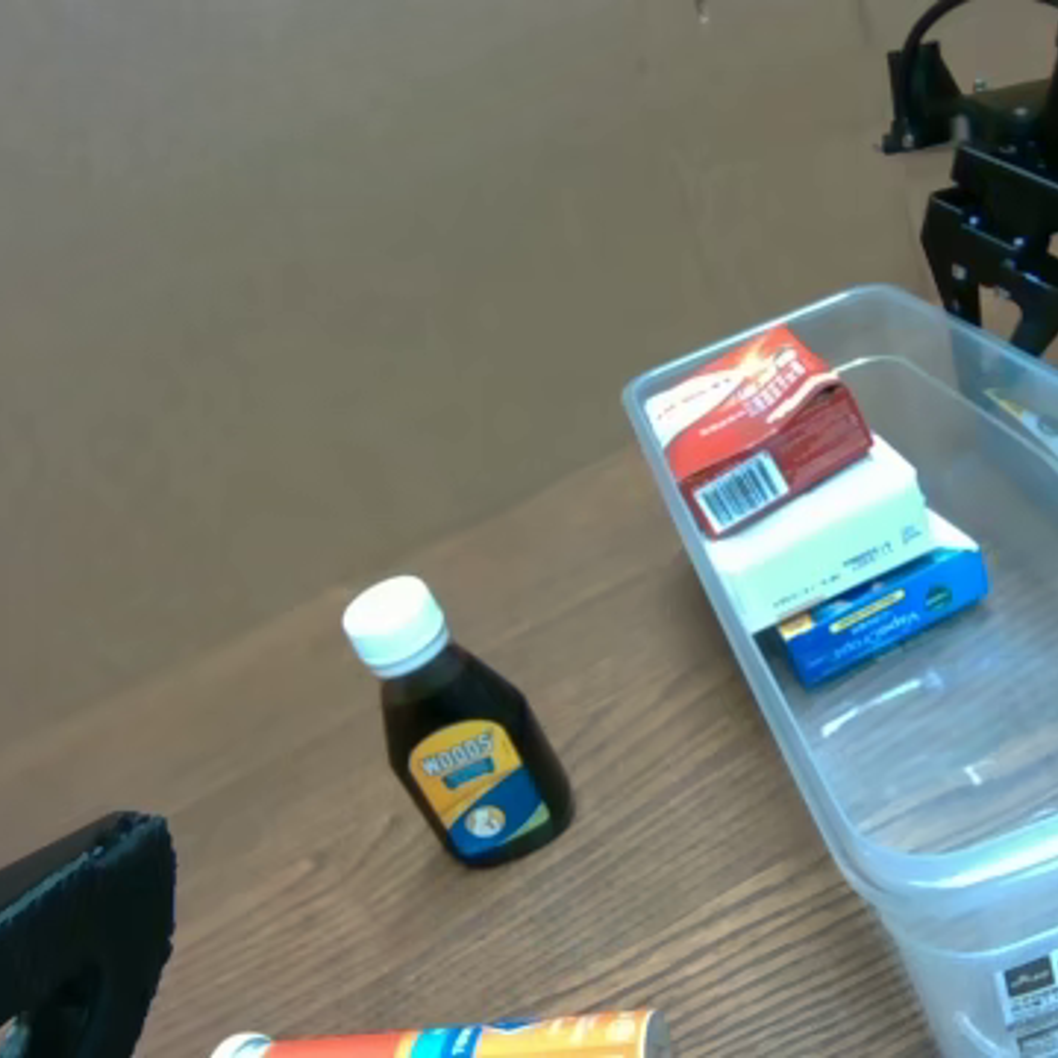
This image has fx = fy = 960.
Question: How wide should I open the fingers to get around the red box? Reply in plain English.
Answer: Close to 6.8 cm.

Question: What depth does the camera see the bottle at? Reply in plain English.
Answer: I'd estimate 32.6 cm.

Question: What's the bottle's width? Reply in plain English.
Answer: Around 4.8 cm, I'd say.

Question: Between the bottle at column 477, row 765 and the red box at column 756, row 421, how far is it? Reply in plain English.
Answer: roughly 15.6 cm

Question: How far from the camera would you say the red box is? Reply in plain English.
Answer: The red box sits about 34.7 cm away.

